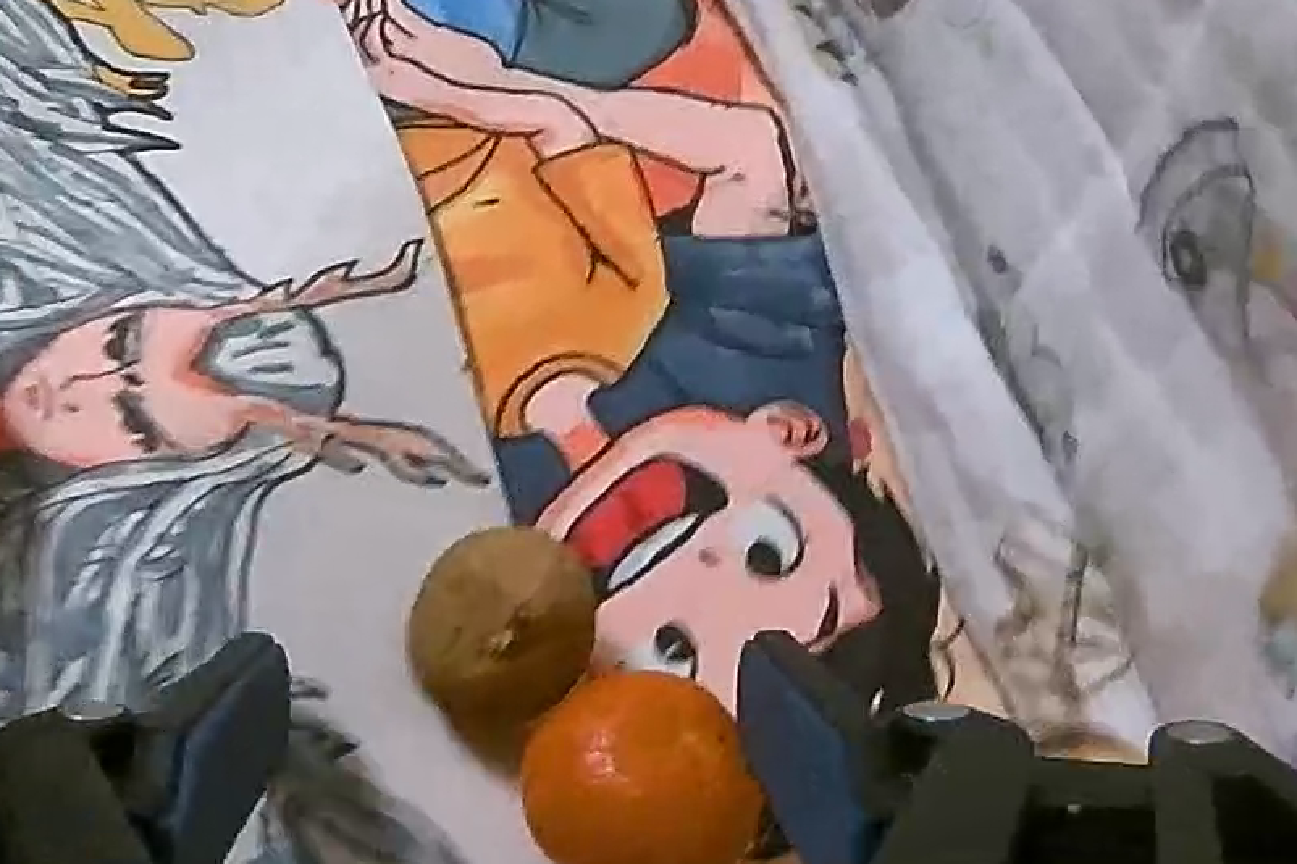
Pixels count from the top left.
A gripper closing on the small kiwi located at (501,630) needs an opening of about 3cm.
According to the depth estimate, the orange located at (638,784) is 16cm from the camera.
